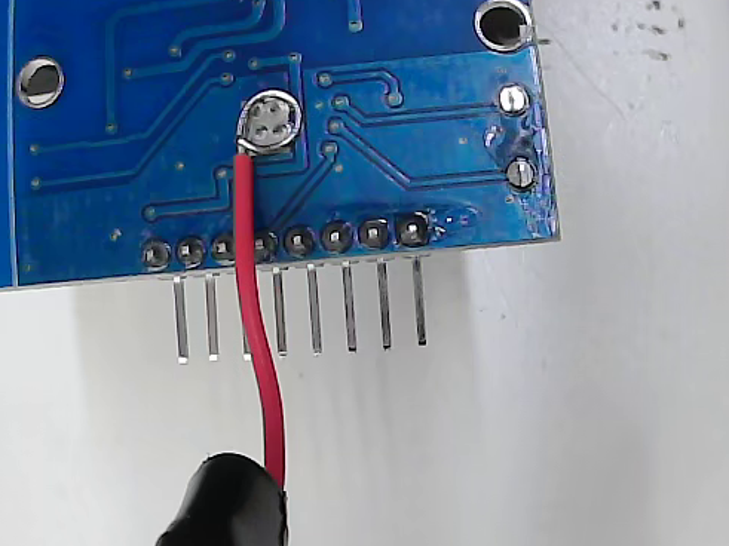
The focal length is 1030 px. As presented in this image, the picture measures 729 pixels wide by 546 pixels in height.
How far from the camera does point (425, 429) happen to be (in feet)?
0.717

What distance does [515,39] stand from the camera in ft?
0.468

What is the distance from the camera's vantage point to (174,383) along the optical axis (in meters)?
0.225

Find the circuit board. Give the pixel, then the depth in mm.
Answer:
(76, 189), 147 mm

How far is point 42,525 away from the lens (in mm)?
227

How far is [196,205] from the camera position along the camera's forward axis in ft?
0.476

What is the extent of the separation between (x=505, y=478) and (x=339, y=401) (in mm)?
40

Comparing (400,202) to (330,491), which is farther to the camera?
(330,491)

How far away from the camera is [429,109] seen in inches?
5.62

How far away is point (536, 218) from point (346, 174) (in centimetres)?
2.7

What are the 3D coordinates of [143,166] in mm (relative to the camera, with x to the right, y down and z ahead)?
(-32, -15, 146)

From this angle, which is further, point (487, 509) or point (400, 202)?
point (487, 509)

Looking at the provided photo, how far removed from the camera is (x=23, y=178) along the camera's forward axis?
5.83 inches

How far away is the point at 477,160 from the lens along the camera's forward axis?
14.1 cm

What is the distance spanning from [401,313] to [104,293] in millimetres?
68

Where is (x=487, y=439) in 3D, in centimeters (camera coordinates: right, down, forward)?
(2.6, 3.6, 21.7)

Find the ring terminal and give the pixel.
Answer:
[267, 123]

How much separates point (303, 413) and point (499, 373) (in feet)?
0.142

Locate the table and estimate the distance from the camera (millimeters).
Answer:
(625, 472), 213 millimeters
